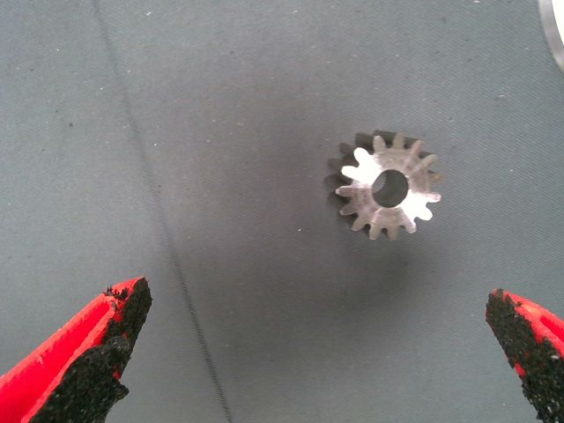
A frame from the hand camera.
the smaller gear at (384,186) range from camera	158 mm
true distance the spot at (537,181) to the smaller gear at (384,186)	81 mm
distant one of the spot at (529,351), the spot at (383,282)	the spot at (383,282)
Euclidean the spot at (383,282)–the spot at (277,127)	94 mm
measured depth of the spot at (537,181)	170 mm
